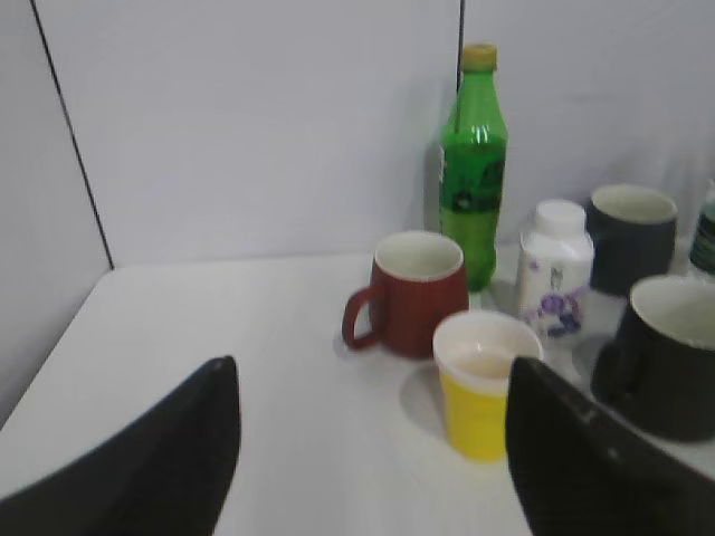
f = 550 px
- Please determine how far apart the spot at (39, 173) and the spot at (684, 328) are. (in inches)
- 22.8 inches
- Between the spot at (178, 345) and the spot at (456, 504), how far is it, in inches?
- 11.5 inches
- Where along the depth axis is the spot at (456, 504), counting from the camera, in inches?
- 14.4 inches
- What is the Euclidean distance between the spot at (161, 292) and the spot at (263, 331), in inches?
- 5.7 inches
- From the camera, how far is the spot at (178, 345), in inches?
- 20.5 inches
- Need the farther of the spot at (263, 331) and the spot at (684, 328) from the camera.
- the spot at (263, 331)
